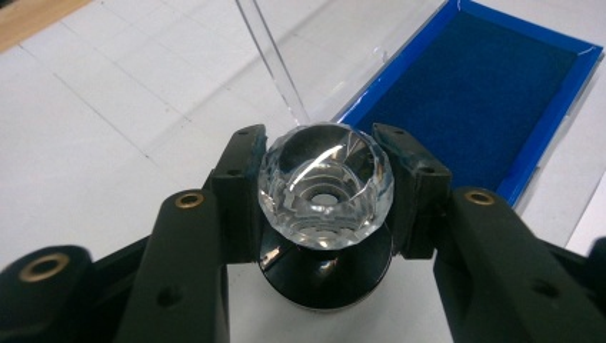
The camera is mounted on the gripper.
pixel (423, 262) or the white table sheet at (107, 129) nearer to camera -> pixel (423, 262)
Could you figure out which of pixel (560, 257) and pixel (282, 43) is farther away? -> pixel (282, 43)
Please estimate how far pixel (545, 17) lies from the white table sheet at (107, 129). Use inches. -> 11.0
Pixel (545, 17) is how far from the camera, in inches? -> 7.8
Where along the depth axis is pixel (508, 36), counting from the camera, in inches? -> 6.8
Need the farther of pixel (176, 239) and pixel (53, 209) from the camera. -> pixel (53, 209)
